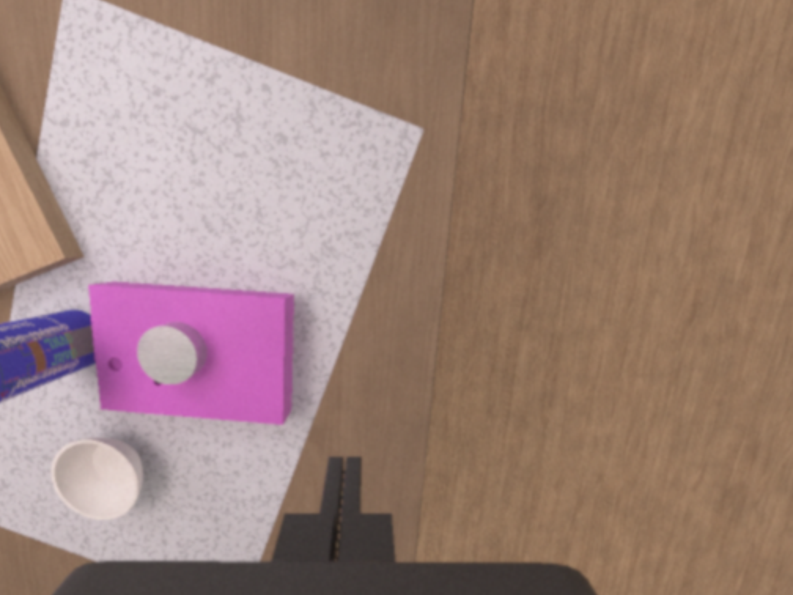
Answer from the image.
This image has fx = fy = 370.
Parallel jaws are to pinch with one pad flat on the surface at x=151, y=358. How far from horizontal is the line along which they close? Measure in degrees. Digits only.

90

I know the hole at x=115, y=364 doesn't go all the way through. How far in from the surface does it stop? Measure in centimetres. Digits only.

0.5

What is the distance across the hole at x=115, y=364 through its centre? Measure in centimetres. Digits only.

1.3

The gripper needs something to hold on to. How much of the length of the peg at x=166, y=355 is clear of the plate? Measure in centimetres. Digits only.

1.7

